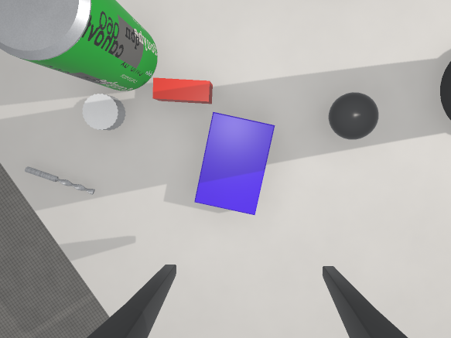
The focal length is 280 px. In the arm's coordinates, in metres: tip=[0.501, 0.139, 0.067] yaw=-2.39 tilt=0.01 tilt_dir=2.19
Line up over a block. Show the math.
Block: pixel (234, 163)
Where the gripper would land: (249, 207)
Offset right in the image ≈ -0.014 m
Offset up in the image ≈ 0.048 m
Image right, in the arm's axes = (cos(yaw), sin(yaw)) = (cos(-2.39), sin(-2.39)) = (-0.731, -0.683)
Image up, in the arm's axes = (-sin(yaw), cos(yaw)) = (0.683, -0.731)
Move = offset right × image right + offset up × image up = -0.014 × (-0.731, -0.683) + 0.048 × (0.683, -0.731) = (0.043, -0.026) m
Goal = tip + move = (0.501, 0.139) + (0.043, -0.026) = (0.544, 0.113) m
Distance to move = √(0.043² + (-0.026)²) = 0.050 m
Lined up already (within 0.02 m)? 0.050 ≥ 0.02, so no
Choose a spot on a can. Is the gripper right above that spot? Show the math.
Can: pixel (73, 27)
Where the gripper would land: (249, 207)
Offset right in the image ≈ -0.099 m
Offset up in the image ≈ 0.132 m
Image right, in the arm's axes = (cos(yaw), sin(yaw)) = (cos(-2.39), sin(-2.39)) = (-0.731, -0.683)
Image up, in the arm's axes = (-sin(yaw), cos(yaw)) = (0.683, -0.731)
Move = offset right × image right + offset up × image up = -0.099 × (-0.731, -0.683) + 0.132 × (0.683, -0.731) = (0.163, -0.029) m
Goal = tip + move = (0.501, 0.139) + (0.163, -0.029) = (0.664, 0.110) m
Distance to move = √(0.163² + (-0.029)²) = 0.166 m
Lined up (within 0.02 m)? 0.166 ≥ 0.02, so no
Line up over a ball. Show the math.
Ball: pixel (353, 115)
Where the gripper would land: (249, 207)
Offset right in the image ≈ 0.087 m
Offset up in the image ≈ 0.090 m
Image right, in the arm's axes = (cos(yaw), sin(yaw)) = (cos(-2.39), sin(-2.39)) = (-0.731, -0.683)
Image up, in the arm's axes = (-sin(yaw), cos(yaw)) = (0.683, -0.731)
Move = offset right × image right + offset up × image up = 0.087 × (-0.731, -0.683) + 0.090 × (0.683, -0.731) = (-0.002, -0.125) m
Goal = tip + move = (0.501, 0.139) + (-0.002, -0.125) = (0.499, 0.014) m
Distance to move = √((-0.002)² + (-0.125)²) = 0.125 m
Lined up already (within 0.02 m)? 0.125 ≥ 0.02, so no
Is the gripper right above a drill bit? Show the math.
Drill bit: pixel (57, 179)
Where the gripper would land: (249, 207)
Offset right in the image ≈ -0.191 m
Offset up in the image ≈ 0.027 m
Image right, in the arm's axes = (cos(yaw), sin(yaw)) = (cos(-2.39), sin(-2.39)) = (-0.731, -0.683)
Image up, in the arm's axes = (-sin(yaw), cos(yaw)) = (0.683, -0.731)
Move = offset right × image right + offset up × image up = -0.191 × (-0.731, -0.683) + 0.027 × (0.683, -0.731) = (0.158, 0.111) m
Goal = tip + move = (0.501, 0.139) + (0.158, 0.111) = (0.659, 0.250) m
Distance to move = √(0.158² + 0.111²) = 0.193 m
Lined up (within 0.02 m)? 0.193 ≥ 0.02, so no
